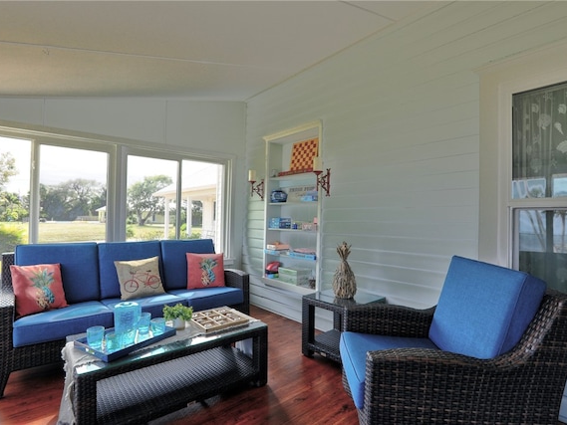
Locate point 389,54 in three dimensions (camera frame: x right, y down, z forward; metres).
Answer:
(1.01, -1.52, 3.02)

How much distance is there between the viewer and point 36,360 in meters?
2.19

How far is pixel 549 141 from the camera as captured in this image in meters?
2.14

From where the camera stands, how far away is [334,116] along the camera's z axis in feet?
11.6

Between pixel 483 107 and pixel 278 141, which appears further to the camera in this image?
pixel 278 141

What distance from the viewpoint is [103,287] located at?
9.59 feet

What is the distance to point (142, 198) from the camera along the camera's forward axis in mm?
3972

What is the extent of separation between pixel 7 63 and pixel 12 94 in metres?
0.81

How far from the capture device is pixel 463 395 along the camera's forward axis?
1450 mm

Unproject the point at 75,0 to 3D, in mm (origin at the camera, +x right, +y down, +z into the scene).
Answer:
(-1240, -1261, 1801)

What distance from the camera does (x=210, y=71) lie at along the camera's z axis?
327cm

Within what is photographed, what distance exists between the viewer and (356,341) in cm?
193

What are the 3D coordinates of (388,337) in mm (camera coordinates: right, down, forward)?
(677, 817, 2049)

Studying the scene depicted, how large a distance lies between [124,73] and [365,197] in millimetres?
2653

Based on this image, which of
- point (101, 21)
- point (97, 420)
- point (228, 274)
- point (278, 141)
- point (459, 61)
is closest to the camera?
point (97, 420)

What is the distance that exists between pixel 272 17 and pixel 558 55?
6.46 feet

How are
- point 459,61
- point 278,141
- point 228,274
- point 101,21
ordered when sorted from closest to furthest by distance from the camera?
point 101,21 < point 459,61 < point 228,274 < point 278,141

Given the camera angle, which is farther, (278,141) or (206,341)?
(278,141)

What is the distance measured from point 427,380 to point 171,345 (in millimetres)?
1424

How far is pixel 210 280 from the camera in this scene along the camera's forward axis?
3419mm

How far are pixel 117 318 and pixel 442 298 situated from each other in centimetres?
210

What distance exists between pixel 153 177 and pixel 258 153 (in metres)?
1.53

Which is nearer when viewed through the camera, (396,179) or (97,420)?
(97,420)
